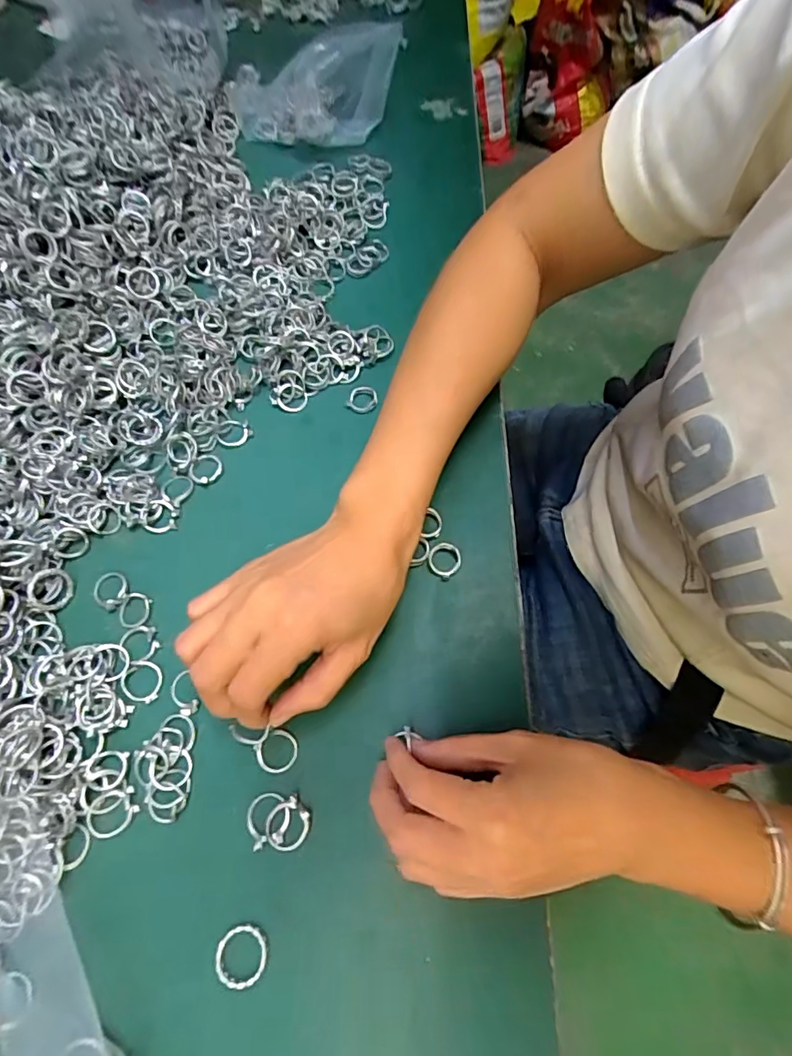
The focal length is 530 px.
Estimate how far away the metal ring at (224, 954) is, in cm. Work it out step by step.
Edges: (242, 923), (242, 991)
Real size ~ 3.2 cm
Apparent size = 991 - 923 = 68 px
Distance = focal length * real size / apparent size = 530 * 3.2 / 68 = 24.9 cm
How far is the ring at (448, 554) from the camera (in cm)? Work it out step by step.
Edges: (444, 541), (444, 580)
Real size ~ 2.4 cm
Apparent size = 580 - 541 = 39 px
Distance = focal length * real size / apparent size = 530 * 2.4 / 39 = 32.6 cm
